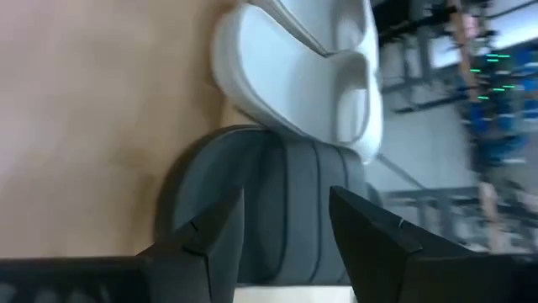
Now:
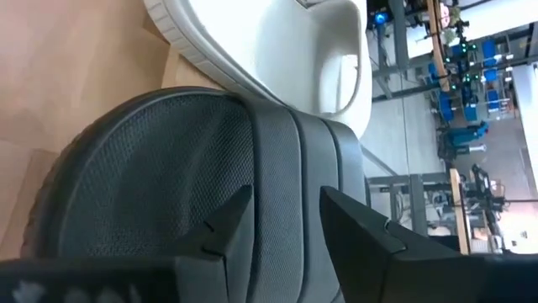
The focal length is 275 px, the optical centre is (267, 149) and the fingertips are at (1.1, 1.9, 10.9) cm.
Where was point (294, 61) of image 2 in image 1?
[316, 100]
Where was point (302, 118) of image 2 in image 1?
[319, 147]
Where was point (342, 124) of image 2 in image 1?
[351, 150]
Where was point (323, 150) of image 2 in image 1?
[334, 171]
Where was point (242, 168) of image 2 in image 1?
[275, 187]
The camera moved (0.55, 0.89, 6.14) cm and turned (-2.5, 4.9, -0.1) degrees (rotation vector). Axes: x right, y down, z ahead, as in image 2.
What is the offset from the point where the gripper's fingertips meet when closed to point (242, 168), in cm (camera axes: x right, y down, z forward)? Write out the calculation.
Same point in image 1: (275, 187)
Lens distortion: small
Without the rotation = (275, 187) rotated by (2.5, -4.9, 0.1) degrees = (251, 175)
Disparity in x = 251 - 242 = 9 px, too small to triangulate
Depth ~ 11.1 cm
Right of the camera = (x - centre x) * depth / focal length = (242 - 267) * 11.1 / 275 = -1.0 cm
Down from the camera = (y - centre y) * depth / focal length = (168 - 149) * 11.1 / 275 = 0.8 cm
Offset = (right, down, depth) - fingertips = (-1.0, 0.8, 11.1) - (1.1, 1.9, 10.9) = (-2.1, -1.1, 0.2) cm
Between the fingers? maybe
